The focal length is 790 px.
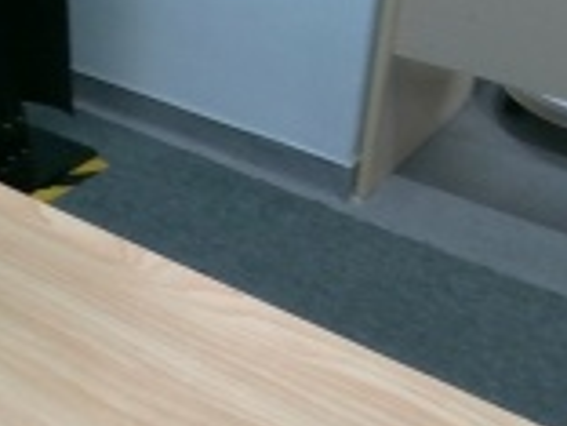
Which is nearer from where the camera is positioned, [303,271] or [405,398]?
[405,398]

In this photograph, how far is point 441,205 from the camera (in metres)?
1.72

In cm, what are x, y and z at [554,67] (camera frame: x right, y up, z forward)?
(45.0, 24.0, 143.8)

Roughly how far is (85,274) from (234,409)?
0.15m

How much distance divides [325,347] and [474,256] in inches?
45.72

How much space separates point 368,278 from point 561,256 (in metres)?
0.39

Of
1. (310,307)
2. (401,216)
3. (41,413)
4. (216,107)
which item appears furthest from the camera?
(216,107)

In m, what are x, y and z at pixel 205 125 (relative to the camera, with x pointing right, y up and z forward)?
(-0.185, 0.196, 1.827)

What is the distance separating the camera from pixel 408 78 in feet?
5.62

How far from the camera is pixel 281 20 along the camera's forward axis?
1.62 meters

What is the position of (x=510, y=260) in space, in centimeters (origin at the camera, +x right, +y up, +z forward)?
(42.7, -9.6, 157.6)

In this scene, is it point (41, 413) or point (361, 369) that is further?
point (361, 369)

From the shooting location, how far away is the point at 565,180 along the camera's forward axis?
1.84m

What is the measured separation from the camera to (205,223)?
5.324 feet

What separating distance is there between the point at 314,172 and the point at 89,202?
487 millimetres

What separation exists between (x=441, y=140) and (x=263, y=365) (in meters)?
1.57

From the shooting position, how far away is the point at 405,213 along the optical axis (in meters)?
1.70

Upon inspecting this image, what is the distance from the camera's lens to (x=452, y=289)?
149.2cm

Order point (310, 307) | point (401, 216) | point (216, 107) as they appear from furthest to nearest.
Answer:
point (216, 107)
point (401, 216)
point (310, 307)

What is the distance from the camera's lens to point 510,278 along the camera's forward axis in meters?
1.53

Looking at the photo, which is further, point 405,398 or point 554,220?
point 554,220

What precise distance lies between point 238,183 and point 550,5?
0.70 metres

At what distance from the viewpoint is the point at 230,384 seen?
0.44 metres
